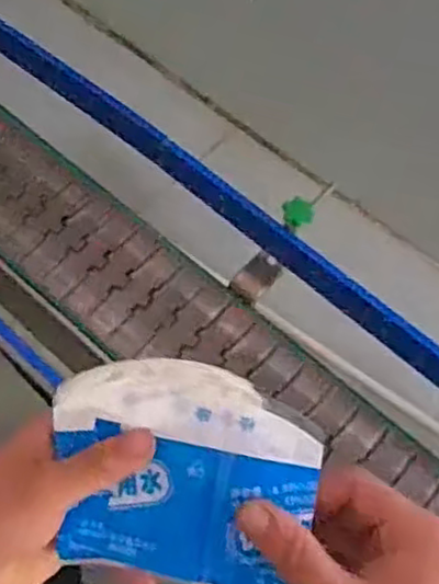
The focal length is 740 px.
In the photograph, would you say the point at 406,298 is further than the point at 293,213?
Yes

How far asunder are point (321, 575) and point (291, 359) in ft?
1.90

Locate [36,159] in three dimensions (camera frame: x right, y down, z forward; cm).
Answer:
(-24.8, -18.0, 98.1)

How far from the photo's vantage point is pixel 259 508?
0.35 m

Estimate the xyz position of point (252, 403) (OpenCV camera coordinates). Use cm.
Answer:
(1.5, 5.3, 36.1)

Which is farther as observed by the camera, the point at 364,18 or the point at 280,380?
the point at 364,18

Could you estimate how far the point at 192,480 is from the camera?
36.2 centimetres

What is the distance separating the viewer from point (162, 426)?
0.36 meters

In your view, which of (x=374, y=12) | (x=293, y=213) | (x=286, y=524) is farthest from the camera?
(x=374, y=12)

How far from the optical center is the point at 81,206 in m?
0.96

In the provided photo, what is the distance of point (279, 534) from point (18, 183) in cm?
73.4

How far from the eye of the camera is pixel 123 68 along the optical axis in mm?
2818

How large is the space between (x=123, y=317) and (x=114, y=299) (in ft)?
0.09

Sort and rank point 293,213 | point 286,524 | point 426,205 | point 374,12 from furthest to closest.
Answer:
point 426,205 → point 374,12 → point 293,213 → point 286,524

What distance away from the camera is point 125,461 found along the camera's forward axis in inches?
13.85

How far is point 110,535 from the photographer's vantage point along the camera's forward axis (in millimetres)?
366

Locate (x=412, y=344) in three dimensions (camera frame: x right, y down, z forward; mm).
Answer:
(224, 61, 914)

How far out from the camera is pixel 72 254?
94.2cm

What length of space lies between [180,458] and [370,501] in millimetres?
89

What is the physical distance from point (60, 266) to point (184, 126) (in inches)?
49.71

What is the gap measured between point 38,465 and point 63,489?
17 millimetres

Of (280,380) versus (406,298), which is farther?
(406,298)

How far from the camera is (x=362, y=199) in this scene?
1915 mm
